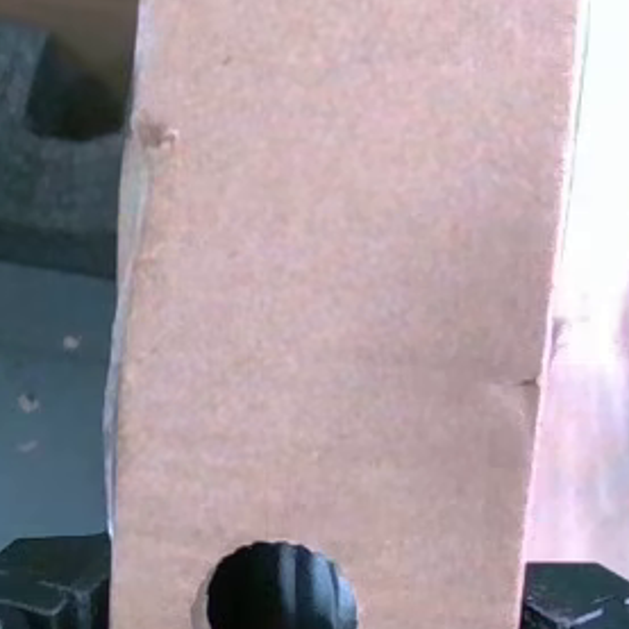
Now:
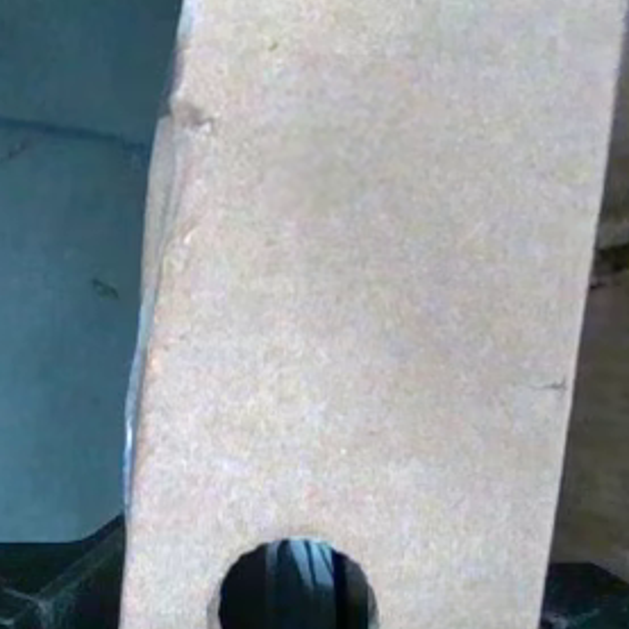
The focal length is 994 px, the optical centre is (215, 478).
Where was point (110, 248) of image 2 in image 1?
hidden
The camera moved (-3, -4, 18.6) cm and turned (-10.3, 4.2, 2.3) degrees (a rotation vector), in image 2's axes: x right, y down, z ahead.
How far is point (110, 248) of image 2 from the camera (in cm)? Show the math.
In image 1: hidden, so can't triangulate
Depth ≈ 28.1 cm
